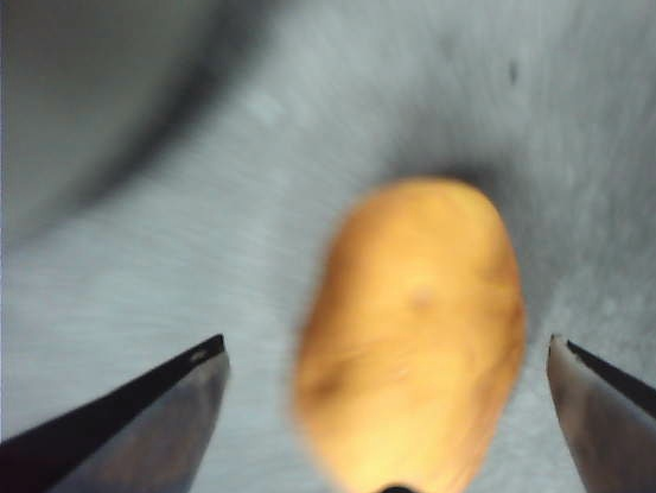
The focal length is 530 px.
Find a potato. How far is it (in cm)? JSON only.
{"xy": [409, 353], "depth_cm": 13.8}
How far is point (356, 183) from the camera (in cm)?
19.2
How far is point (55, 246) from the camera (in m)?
0.205
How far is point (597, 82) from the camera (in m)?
0.183
